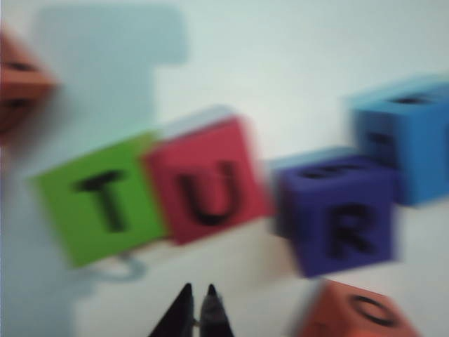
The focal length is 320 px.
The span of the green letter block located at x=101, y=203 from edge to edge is five centimetres.
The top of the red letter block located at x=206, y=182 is five centimetres above the table.
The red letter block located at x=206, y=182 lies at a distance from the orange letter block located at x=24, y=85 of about eleven centimetres.
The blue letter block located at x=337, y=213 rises five centimetres from the table.
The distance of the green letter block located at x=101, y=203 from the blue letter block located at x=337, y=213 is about eleven centimetres.
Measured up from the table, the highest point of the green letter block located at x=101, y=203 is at five centimetres.
